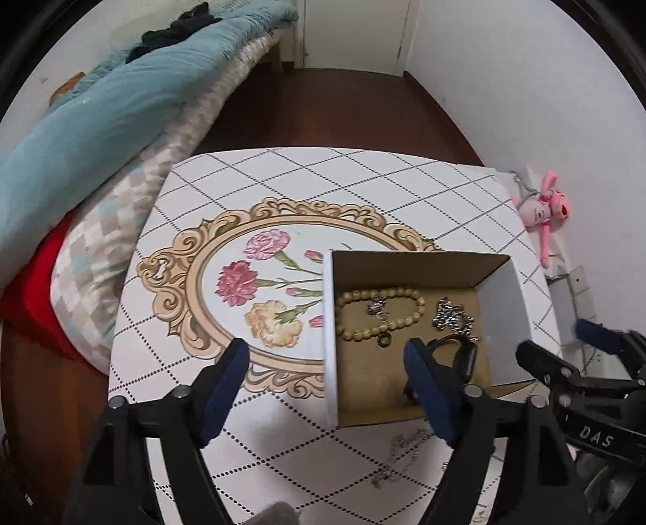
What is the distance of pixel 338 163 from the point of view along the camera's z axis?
32.3cm

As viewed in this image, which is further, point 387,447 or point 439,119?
point 439,119

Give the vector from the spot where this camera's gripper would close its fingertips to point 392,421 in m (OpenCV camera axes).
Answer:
(0.041, 0.055, -0.004)

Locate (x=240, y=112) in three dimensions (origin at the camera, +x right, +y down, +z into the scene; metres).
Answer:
(-0.495, -0.944, 1.164)

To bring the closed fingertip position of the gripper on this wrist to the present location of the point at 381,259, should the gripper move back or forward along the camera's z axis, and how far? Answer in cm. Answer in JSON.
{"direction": "forward", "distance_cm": 5.8}

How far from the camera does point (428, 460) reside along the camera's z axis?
169mm

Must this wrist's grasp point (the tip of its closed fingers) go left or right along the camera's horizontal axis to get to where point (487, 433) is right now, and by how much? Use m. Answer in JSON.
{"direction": "right", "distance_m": 0.048}

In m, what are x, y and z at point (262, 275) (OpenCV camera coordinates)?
(-0.062, 0.002, 0.243)

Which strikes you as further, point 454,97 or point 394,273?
point 454,97

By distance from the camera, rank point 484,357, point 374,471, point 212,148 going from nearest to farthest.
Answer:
point 374,471
point 484,357
point 212,148

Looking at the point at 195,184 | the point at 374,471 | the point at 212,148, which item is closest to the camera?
the point at 374,471

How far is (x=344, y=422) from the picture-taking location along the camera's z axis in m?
0.135

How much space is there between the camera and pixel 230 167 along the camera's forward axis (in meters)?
0.311

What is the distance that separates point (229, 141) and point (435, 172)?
106.3 cm

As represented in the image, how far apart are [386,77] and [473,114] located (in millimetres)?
1109

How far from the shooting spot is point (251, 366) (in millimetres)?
204

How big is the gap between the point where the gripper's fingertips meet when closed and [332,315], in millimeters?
27

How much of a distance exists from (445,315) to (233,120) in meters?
1.416

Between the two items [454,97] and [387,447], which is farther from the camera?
[454,97]

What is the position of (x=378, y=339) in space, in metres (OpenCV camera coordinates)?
(0.049, 0.060, 0.218)

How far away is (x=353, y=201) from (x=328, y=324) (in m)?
0.186

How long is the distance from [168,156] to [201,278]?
0.279 meters

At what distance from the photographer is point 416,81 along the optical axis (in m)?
1.439

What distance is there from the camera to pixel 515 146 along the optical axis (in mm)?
699

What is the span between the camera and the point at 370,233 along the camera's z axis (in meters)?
0.272

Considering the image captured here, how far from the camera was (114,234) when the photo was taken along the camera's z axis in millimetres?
253
